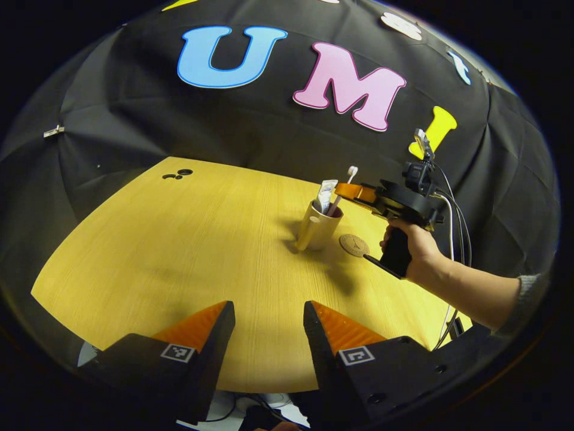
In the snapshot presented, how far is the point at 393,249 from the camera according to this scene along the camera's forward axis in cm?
25.8

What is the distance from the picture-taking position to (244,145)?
0.627 metres

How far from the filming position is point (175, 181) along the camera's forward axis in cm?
50.3

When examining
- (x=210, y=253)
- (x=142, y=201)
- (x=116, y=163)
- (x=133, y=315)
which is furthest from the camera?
(x=116, y=163)

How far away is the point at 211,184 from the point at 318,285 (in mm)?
447

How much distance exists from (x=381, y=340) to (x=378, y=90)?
0.720 meters

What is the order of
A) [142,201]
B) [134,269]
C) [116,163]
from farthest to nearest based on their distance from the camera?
[116,163], [142,201], [134,269]

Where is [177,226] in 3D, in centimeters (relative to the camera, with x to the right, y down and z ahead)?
(-23.4, 2.6, 36.2)

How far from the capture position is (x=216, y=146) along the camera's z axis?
62.1cm

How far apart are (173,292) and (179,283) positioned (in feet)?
0.072

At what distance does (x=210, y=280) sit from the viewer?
0.284 m

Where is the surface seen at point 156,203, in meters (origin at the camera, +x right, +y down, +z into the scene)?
(-0.324, -0.036, 0.397)

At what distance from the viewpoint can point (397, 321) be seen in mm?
304

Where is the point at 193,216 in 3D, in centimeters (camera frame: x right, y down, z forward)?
(-21.5, 0.1, 40.5)

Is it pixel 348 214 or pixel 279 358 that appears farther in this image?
pixel 348 214

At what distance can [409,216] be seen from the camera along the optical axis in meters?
0.242

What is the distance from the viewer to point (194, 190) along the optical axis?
49.6 centimetres

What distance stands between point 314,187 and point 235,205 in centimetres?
35.9

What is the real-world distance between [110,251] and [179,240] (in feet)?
0.503

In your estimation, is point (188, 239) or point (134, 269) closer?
point (134, 269)

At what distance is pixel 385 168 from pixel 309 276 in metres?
0.616

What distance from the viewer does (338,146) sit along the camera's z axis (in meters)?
0.636

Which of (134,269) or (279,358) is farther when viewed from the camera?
(134,269)
